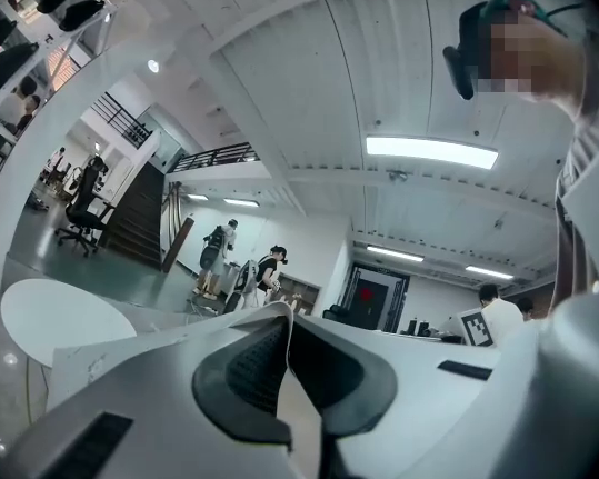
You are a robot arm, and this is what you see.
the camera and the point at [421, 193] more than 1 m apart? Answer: Yes
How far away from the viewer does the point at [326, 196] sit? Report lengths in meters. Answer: 3.20
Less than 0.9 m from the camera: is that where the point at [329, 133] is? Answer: No
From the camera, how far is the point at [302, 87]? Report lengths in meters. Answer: 1.41
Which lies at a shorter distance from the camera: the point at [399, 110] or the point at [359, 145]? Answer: point at [399, 110]
